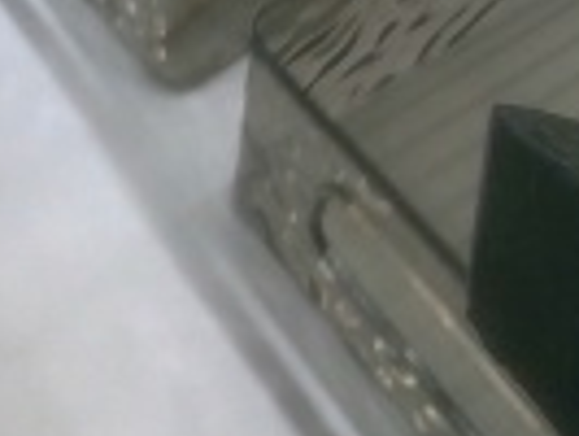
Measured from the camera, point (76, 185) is 26.2 cm away.
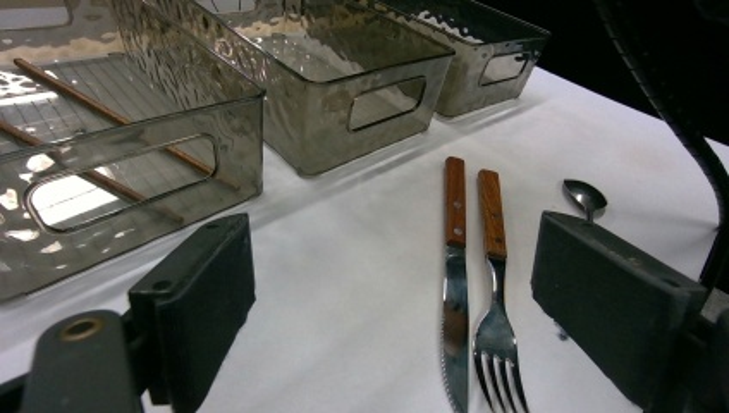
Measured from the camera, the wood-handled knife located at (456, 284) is 22.2 cm away.
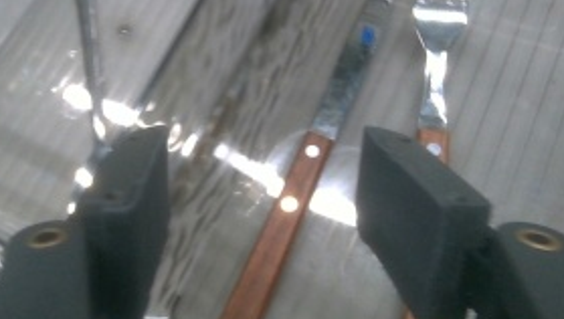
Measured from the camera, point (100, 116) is 23.1 cm away.
